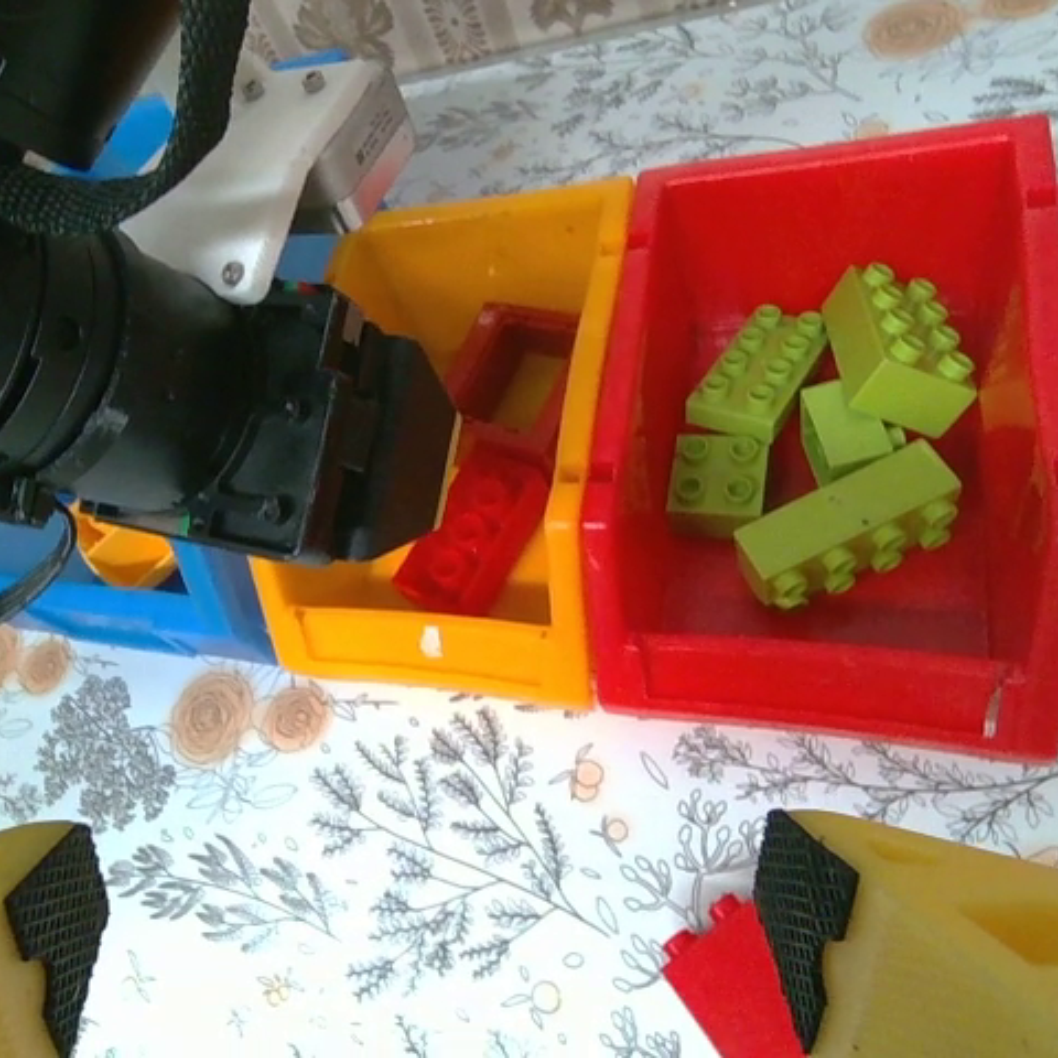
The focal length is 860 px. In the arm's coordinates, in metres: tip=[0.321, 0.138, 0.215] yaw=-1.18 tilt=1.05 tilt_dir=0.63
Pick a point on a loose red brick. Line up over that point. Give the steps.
Loose red brick: pixel (732, 992)
Going straight down, the gripper lands at: (677, 973)
Error right in the image ≈ 0.013 m
Error up in the image ≈ -0.005 m
Image right, in the arm's axes = (cos(yaw), sin(yaw)) = (cos(-1.18), sin(-1.18)) = (0.381, -0.925)
Image up, in the arm's axes = (-sin(yaw), cos(yaw)) = (0.925, 0.381)
Move = error right · image right + error up · image up = 0.013 · (0.381, -0.925) + (-0.005) · (0.925, 0.381) = (0.000, -0.014) m
Goal = tip + move = (0.321, 0.138) + (0.000, -0.014) = (0.321, 0.124) m
Length of the move = √(0.000² + (-0.014)²) = 0.014 m
Lined up already (within 0.02 m)? 0.014 < 0.02, so yes
